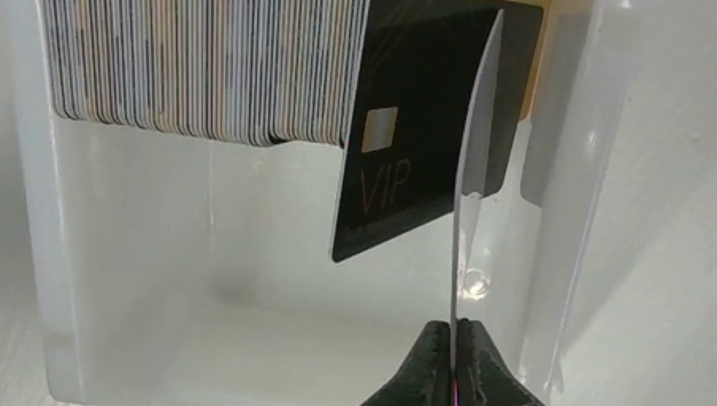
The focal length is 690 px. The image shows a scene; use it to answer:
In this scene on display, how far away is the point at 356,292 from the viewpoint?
241 millimetres

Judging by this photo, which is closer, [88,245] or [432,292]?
[88,245]

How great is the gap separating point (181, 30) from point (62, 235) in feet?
0.179

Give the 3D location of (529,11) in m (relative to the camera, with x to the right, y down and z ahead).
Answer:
(0.040, -0.044, 0.159)

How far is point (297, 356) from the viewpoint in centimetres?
23.6

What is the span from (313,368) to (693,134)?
144 millimetres

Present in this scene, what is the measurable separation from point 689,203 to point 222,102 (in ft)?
0.490

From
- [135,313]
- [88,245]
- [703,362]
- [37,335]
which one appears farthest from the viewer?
[37,335]

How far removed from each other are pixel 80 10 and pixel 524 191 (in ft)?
0.396

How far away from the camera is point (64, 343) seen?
17.0 centimetres

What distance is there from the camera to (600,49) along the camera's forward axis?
14.7 cm

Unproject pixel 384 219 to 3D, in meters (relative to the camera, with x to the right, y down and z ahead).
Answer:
(0.006, 0.004, 0.152)

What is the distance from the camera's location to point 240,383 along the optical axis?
0.221 metres

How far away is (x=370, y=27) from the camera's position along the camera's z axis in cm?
12.9

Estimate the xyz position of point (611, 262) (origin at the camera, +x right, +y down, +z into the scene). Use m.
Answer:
(0.085, 0.020, 0.220)

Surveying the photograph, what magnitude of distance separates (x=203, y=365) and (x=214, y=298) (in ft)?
0.100

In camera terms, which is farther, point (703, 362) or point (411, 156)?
point (703, 362)

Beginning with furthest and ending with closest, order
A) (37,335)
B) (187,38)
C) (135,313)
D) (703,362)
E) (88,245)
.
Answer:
(37,335) → (703,362) → (135,313) → (88,245) → (187,38)

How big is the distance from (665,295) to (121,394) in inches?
6.76

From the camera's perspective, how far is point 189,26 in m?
0.136

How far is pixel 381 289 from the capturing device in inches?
9.40

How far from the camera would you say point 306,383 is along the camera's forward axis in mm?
223

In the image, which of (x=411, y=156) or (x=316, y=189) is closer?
(x=411, y=156)
